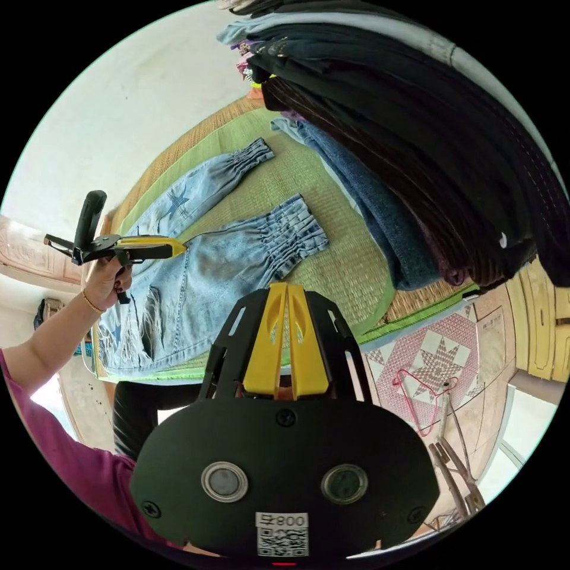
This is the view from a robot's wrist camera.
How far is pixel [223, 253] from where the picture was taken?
26.4 centimetres
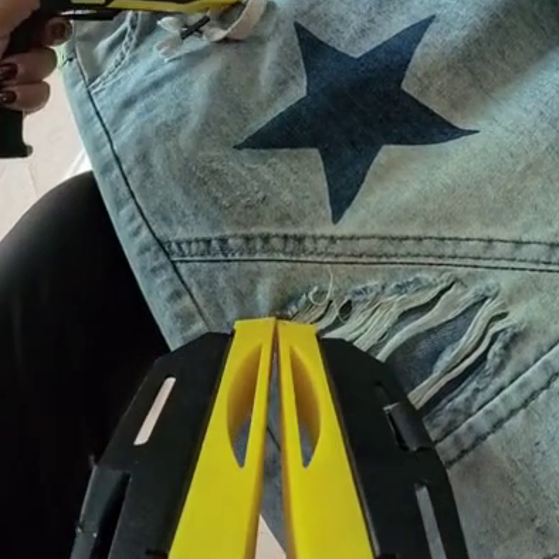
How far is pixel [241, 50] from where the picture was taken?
21.6 centimetres
